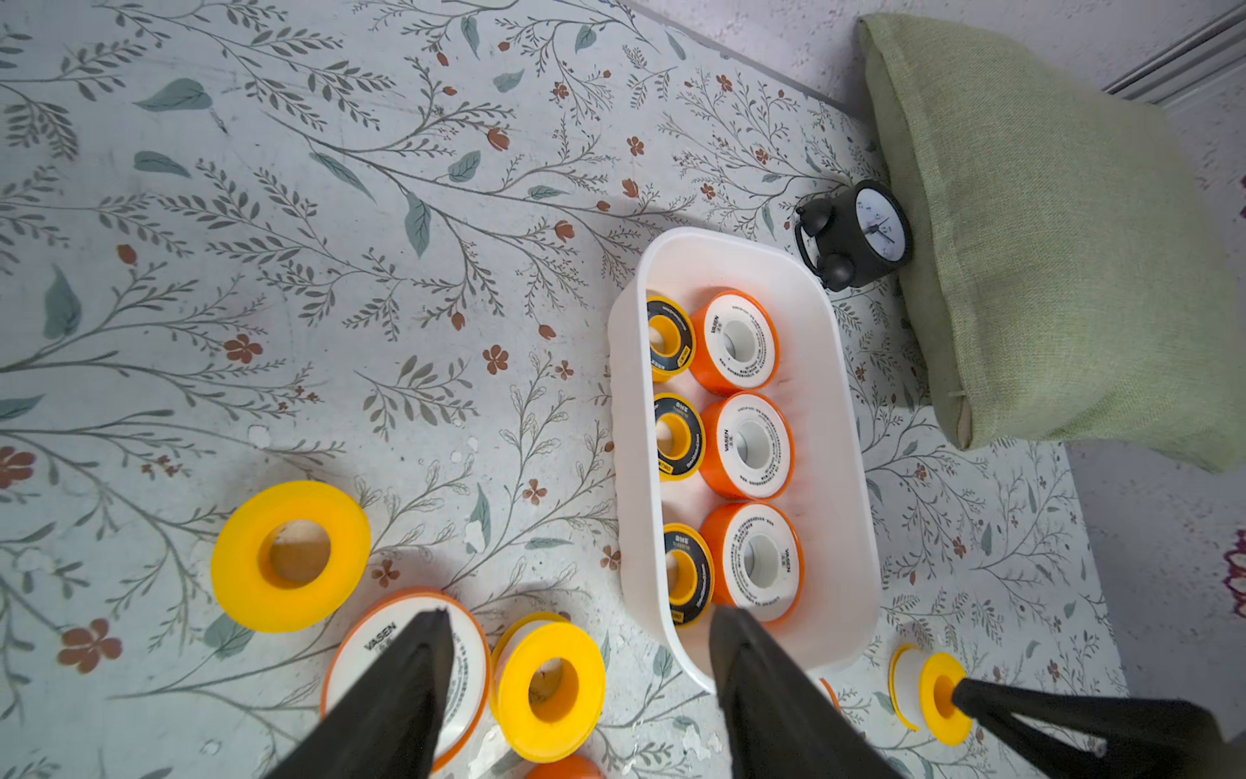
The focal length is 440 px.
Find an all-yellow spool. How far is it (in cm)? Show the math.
Position in the image: (270, 604)
Endpoints: (234, 512), (345, 600)
Size in the image = √((345 − 234)² + (600 − 512)²) = 142 px
Actual size ≈ 5.8 cm
Depth = focal length × actual size / size in the image = 440 × 5.8 / 142 = 18.0 cm
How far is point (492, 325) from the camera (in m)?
0.271
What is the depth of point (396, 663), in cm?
7.2
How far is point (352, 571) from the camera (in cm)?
19.8
